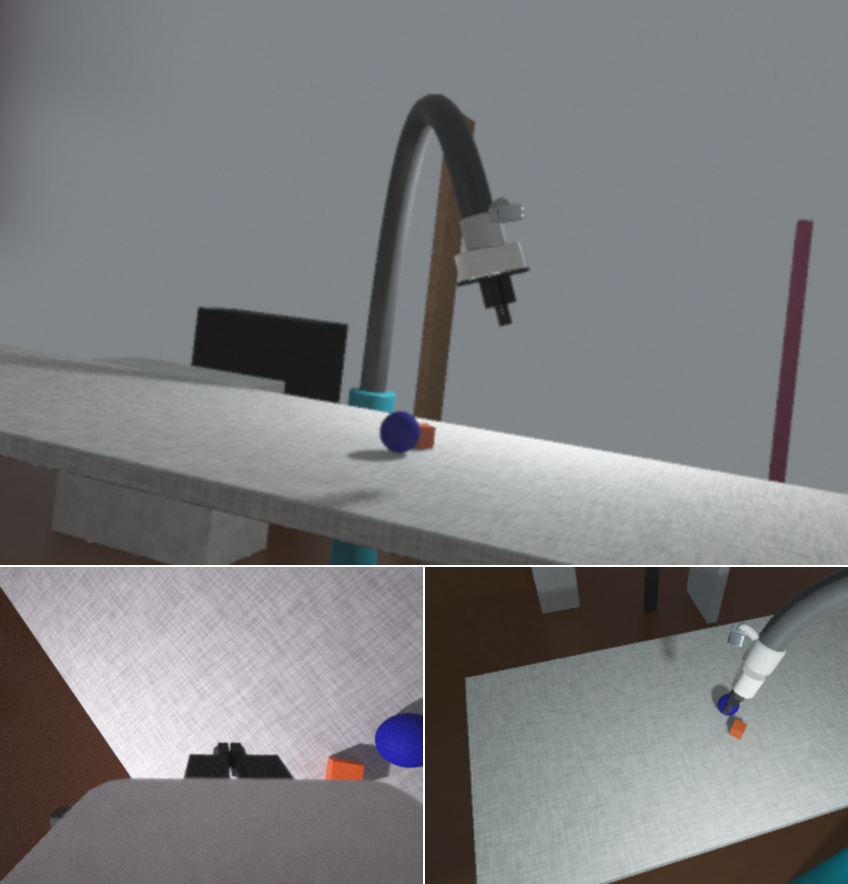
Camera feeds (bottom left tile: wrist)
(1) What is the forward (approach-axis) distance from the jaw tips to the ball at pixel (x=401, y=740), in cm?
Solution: 8.9 centimetres
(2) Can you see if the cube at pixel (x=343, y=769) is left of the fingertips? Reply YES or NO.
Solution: NO
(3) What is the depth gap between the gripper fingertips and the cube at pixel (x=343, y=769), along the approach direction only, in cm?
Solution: 11.4 centimetres
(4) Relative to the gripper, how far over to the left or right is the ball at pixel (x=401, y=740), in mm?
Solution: Right: 171 millimetres
